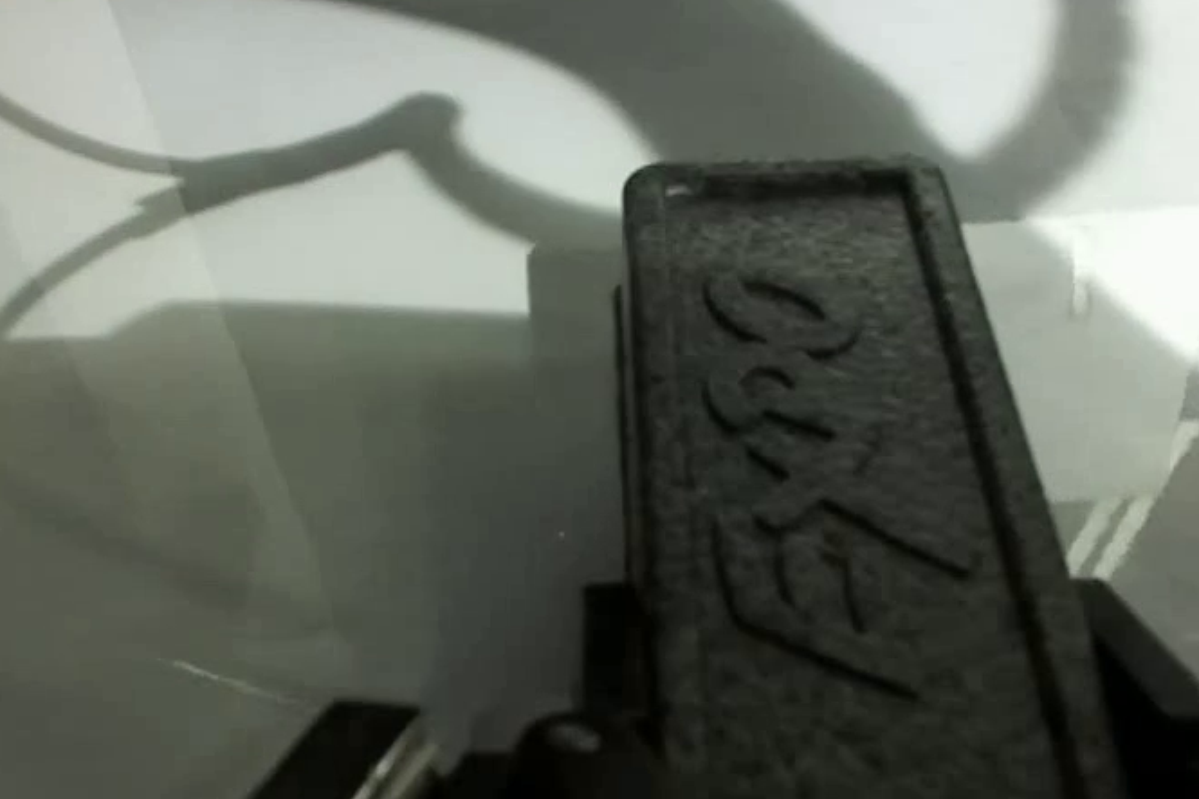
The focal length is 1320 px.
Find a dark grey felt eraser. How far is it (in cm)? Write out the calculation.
Pixel: (866, 630)
Endpoints: (630, 567), (1045, 501)
Size in the image = sqrt((1045 - 630)^2 + (567 - 501)^2) = 420 px
Real size ≈ 4.9 cm
Depth = focal length * real size / size in the image = 1320 * 4.9 / 420 = 15.4 cm
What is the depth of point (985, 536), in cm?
15.3
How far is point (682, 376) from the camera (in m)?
0.170
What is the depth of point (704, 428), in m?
0.164
